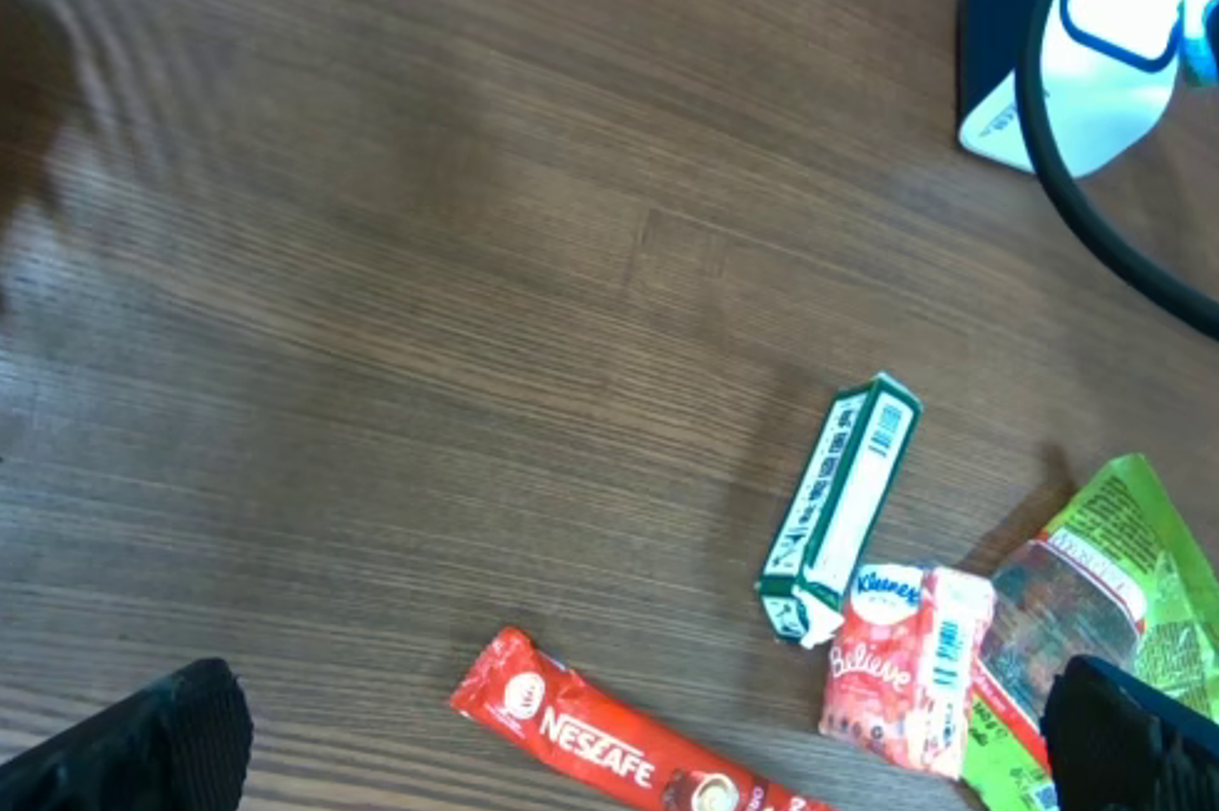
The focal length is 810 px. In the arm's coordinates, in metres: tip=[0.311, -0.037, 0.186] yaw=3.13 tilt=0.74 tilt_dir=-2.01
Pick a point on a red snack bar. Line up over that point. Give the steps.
Red snack bar: pixel (526, 697)
Going straight down, the gripper lands at: (440, 624)
Gap right in the image ≈ 0.029 m
Gap up in the image ≈ -0.024 m
Image right, in the arm's axes = (cos(yaw), sin(yaw)) = (cos(3.13), sin(3.13)) = (-1.000, 0.012)
Image up, in the arm's axes = (-sin(yaw), cos(yaw)) = (-0.012, -1.000)
Move = gap right × image right + gap up × image up = 0.029 × (-1.000, 0.012) + (-0.024) × (-0.012, -1.000) = (-0.029, 0.024) m
New position = tip + move = (0.311, -0.037) + (-0.029, 0.024) = (0.282, -0.013) m
Length of the move = √((-0.029)² + 0.024²) = 0.038 m
Lined up before the move (within 0.02 m)? 0.038 ≥ 0.02, so no
